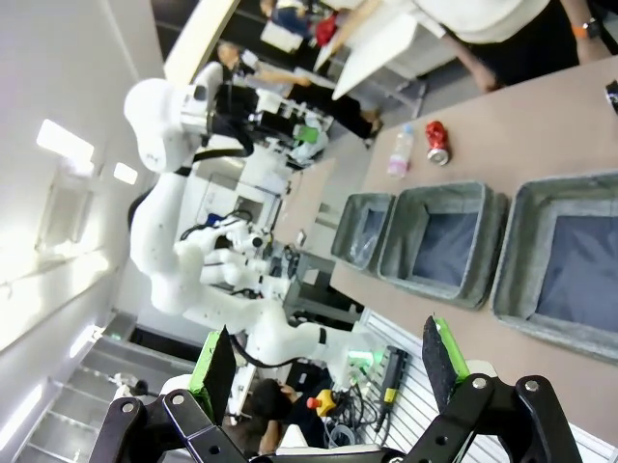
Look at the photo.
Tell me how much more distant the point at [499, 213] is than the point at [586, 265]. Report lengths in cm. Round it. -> 17
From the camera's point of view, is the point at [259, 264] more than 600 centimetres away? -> No
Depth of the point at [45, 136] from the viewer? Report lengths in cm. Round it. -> 185
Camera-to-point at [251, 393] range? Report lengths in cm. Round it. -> 195
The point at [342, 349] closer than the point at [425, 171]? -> No
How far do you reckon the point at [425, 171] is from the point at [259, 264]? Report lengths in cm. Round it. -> 188
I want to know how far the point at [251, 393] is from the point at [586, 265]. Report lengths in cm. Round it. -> 192
